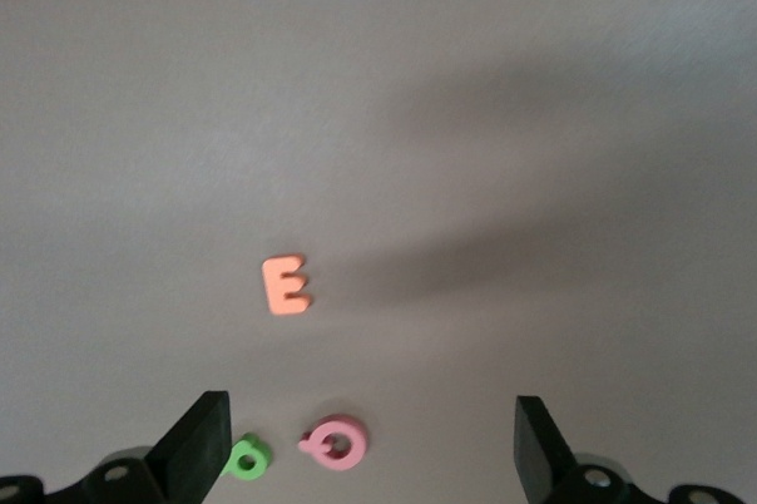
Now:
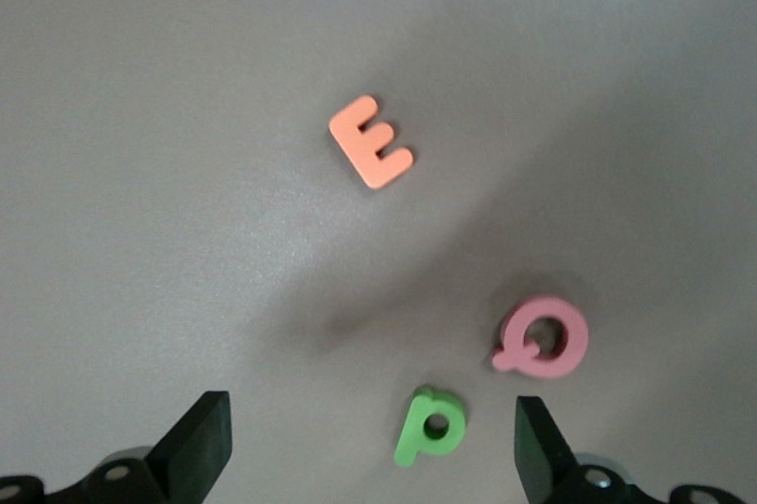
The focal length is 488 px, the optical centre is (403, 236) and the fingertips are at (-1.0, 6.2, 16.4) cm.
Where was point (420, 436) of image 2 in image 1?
[234, 464]
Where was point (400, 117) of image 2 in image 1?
[312, 273]
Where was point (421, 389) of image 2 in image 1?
[249, 435]
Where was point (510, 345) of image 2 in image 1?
[314, 439]
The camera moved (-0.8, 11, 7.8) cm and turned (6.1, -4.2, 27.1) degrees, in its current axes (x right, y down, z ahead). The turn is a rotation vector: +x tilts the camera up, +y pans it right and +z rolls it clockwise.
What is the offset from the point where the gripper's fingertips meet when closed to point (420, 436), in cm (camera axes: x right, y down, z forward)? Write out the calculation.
Match in image 1: (234, 464)
Lens distortion: small
Without the rotation = (234, 464) rotated by (-6.1, 4.2, -27.1) degrees = (402, 573)
Parallax in y = 573 - 436 = 137 px
Pixels from centre = 573 - 236 = 337 px
Depth = (focal length × move down - pixels from centre × move ahead) / parallax = (488 × 11 - 337 × 7.8) / 137 = (5368 - 2628.6) / 137 = 2739.4 / 137 = 20.0 cm
Right of the camera = (x - centre x) × depth / focal length = (420 - 403) × 20.0 / 488 = 0.7 cm
Down from the camera = (y - centre y) × depth / focal length = (436 - 236) × 20.0 / 488 = 8.2 cm
From the fingertips = (right, down, depth) - fingertips = (0.7, 8.2, 20.0) - (-1.0, 6.2, 16.4) = (1.7, 2.0, 3.6) cm
Between the fingers? no
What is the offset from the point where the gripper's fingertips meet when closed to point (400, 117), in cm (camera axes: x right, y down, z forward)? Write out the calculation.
Match in image 1: (312, 273)
Lens distortion: small
Without the rotation = (312, 273) rotated by (-6.1, 4.2, -27.1) degrees = (385, 353)
Parallax in y = 353 - 117 = 236 px
Pixels from centre = 353 - 236 = 117 px
Depth = (focal length × move down - pixels from centre × move ahead) / parallax = (488 × 11 - 117 × 7.8) / 236 = (5368 - 912.6) / 236 = 4455.4 / 236 = 18.9 cm
Right of the camera = (x - centre x) × depth / focal length = (400 - 403) × 18.9 / 488 = -0.1 cm
Down from the camera = (y - centre y) × depth / focal length = (117 - 236) × 18.9 / 488 = -4.6 cm
From the fingertips = (right, down, depth) - fingertips = (-0.1, -4.6, 18.9) - (-1.0, 6.2, 16.4) = (0.9, -10.8, 2.5) cm
Between the fingers? no
